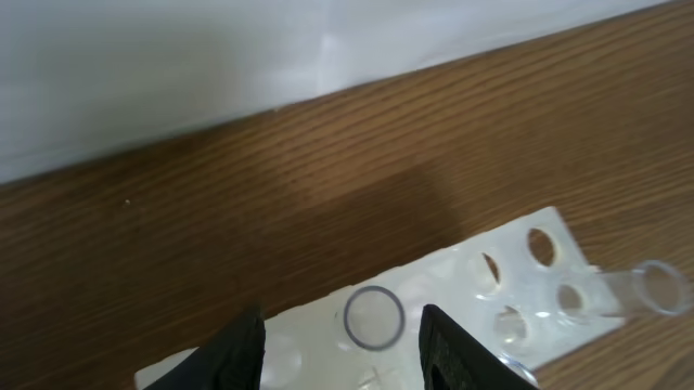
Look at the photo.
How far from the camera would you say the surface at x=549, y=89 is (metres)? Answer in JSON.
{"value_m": 0.300}
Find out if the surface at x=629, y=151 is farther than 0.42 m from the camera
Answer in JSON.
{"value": false}
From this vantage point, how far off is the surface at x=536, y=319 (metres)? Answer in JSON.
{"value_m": 0.145}
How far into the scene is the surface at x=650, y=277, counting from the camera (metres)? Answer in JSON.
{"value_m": 0.246}
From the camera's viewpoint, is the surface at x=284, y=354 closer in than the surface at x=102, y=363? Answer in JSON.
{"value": true}
